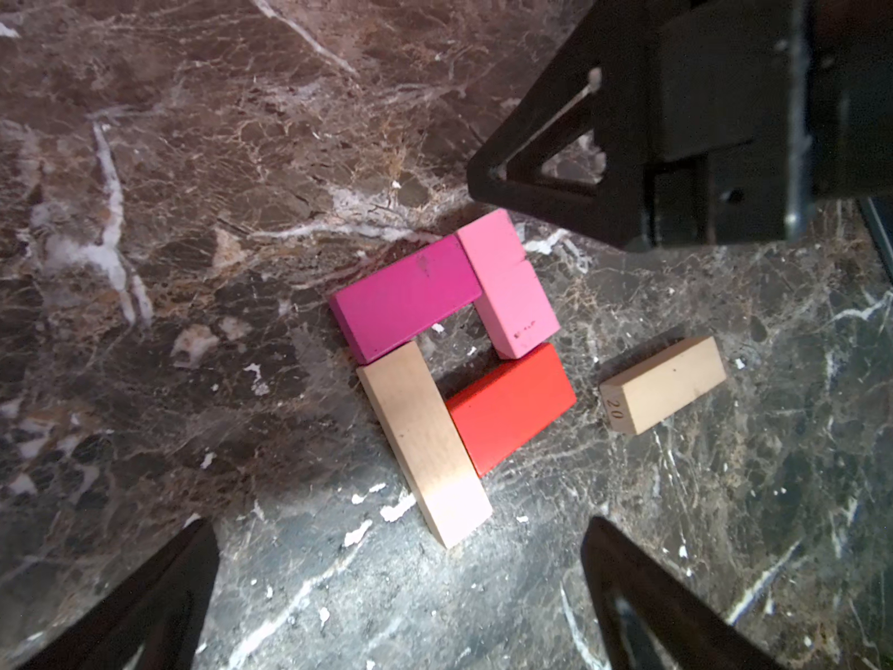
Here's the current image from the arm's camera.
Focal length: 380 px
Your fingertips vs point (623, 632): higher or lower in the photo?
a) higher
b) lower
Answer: a)
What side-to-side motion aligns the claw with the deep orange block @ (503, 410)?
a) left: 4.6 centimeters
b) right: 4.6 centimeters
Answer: b)
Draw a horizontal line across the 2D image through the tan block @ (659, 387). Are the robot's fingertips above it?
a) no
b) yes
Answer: a)
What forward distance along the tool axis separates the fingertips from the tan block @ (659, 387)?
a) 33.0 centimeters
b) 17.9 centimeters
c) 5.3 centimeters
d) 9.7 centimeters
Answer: d)
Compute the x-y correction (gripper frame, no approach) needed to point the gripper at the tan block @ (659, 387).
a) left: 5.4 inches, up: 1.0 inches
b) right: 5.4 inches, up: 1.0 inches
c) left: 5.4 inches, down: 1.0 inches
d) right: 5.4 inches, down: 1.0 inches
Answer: d)
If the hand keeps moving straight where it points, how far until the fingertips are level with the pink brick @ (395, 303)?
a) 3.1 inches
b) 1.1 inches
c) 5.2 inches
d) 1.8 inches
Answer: a)
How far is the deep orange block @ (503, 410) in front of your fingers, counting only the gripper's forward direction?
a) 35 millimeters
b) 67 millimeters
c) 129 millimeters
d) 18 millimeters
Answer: b)
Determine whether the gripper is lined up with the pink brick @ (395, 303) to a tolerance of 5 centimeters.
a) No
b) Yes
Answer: b)
